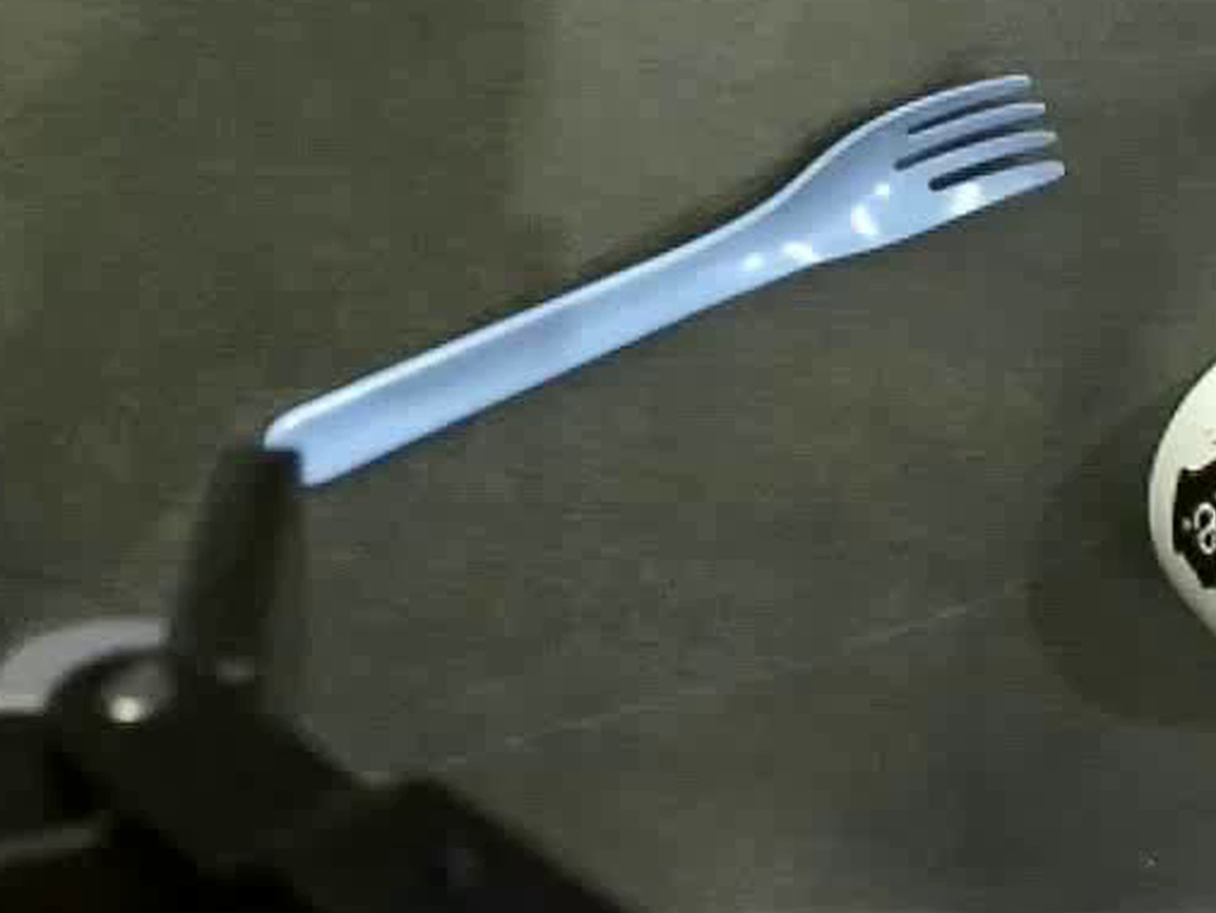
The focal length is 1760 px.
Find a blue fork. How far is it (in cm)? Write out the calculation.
Location: (940, 157)
Edge pixels: (267, 436), (1040, 117)
Size in the image = √((1040 − 267)² + (436 − 117)²) = 836 px
Actual size ≈ 17.5 cm
Depth = focal length × actual size ÷ size in the image = 1760 × 17.5 ÷ 836 = 36.8 cm
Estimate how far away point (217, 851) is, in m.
0.10
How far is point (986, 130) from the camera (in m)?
0.36
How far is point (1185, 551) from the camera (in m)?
0.38
